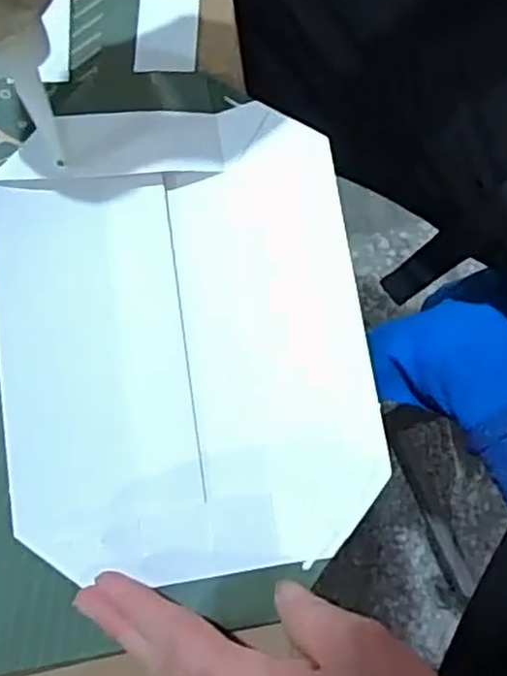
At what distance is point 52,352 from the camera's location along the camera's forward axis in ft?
1.075

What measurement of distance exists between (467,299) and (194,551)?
0.285m

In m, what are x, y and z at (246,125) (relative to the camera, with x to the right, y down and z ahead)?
(-0.003, -0.106, 0.352)

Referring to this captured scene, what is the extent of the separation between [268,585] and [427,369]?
230mm

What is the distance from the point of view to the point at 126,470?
319 mm

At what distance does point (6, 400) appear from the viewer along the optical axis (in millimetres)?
317

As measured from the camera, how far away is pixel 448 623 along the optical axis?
3.203 ft

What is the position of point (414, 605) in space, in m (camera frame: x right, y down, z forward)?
(0.219, 0.365, 0.982)

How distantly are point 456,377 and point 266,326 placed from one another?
0.194 meters

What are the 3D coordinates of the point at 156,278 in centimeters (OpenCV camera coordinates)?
(-4.8, -2.9, 34.7)

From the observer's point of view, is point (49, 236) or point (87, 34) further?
point (87, 34)

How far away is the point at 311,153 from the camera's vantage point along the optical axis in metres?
0.346

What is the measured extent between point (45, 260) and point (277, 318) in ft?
0.376

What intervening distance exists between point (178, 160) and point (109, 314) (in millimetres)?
82

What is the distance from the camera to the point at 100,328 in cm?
33.6

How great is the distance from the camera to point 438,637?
3.191 ft

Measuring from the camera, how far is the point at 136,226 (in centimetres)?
34.6

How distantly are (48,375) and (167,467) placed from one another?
0.069 meters

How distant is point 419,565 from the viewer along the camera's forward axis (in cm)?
99.3

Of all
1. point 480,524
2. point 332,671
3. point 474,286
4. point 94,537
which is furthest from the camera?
point 480,524

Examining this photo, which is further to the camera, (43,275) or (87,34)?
(87,34)

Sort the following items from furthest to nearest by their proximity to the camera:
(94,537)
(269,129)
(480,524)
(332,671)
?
(480,524) → (269,129) → (94,537) → (332,671)

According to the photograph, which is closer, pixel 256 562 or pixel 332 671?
pixel 332 671
